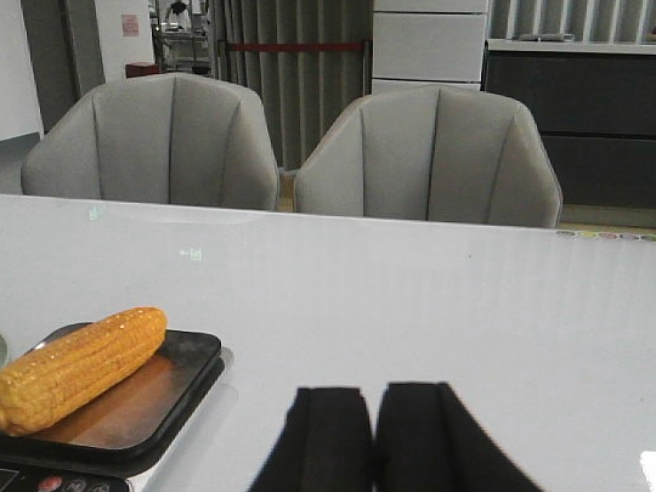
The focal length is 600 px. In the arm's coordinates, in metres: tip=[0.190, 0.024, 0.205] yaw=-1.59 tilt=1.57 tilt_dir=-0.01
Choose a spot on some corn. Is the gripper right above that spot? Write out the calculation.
Corn: pixel (60, 377)
Going straight down, the gripper lands at: (374, 430)
Gap right in the picture ≈ -0.187 m
Gap up in the picture ≈ 0.215 m
Picture right, in the arm's axes = (cos(yaw), sin(yaw)) = (cos(-1.59), sin(-1.59)) = (-0.019, -1.000)
Picture up, in the arm's axes = (-sin(yaw), cos(yaw)) = (1.000, -0.019)
Move = gap right × picture right + gap up × picture up = -0.187 × (-0.019, -1.000) + 0.215 × (1.000, -0.019) = (0.219, 0.183) m
Target = tip + move = (0.190, 0.024) + (0.219, 0.183) = (0.409, 0.207) m
Length of the move = √(0.219² + 0.183²) = 0.285 m
Lined up (within 0.02 m)? 0.285 ≥ 0.02, so no
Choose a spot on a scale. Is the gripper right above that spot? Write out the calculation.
Scale: pixel (56, 490)
Going straight down, the gripper lands at: (374, 430)
Gap right in the picture ≈ -0.177 m
Gap up in the picture ≈ 0.174 m (as if seen from straight overhead; perspective puts the point's pixel below the landing spot)
Picture right, in the arm's axes = (cos(yaw), sin(yaw)) = (cos(-1.59), sin(-1.59)) = (-0.019, -1.000)
Picture up, in the arm's axes = (-sin(yaw), cos(yaw)) = (1.000, -0.019)
Move = gap right × picture right + gap up × picture up = -0.177 × (-0.019, -1.000) + 0.174 × (1.000, -0.019) = (0.177, 0.174) m
Target = tip + move = (0.190, 0.024) + (0.177, 0.174) = (0.367, 0.198) m
Length of the move = √(0.177² + 0.174²) = 0.248 m
Lined up (within 0.02 m)? 0.248 ≥ 0.02, so no
